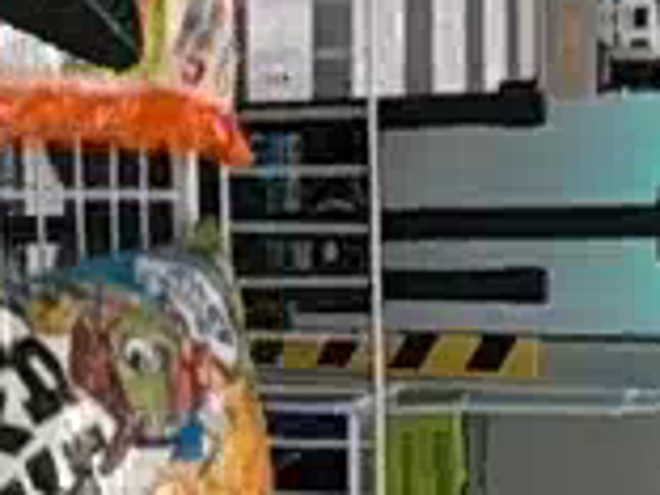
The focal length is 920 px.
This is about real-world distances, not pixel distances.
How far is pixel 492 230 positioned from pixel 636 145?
2.558 feet

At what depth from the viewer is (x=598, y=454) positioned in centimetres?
199.3

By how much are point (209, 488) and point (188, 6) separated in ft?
0.595

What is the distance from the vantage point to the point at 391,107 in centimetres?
165.6

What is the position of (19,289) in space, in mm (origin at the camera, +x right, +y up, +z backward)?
(-92, -13, -301)

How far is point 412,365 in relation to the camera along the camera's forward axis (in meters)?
2.179

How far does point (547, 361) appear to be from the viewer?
2068 millimetres

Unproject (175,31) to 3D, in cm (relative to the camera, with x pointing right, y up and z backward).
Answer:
(-5.5, 8.0, -36.1)

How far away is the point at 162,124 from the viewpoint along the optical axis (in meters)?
0.382

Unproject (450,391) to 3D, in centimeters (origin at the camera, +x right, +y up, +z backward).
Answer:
(28.2, -33.3, -209.8)

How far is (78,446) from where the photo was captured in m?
0.294

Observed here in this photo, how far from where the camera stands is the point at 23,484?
10.88 inches

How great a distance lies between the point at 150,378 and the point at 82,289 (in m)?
0.037

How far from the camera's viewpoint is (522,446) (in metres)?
2.066

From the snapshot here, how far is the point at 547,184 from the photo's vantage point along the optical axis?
1997mm
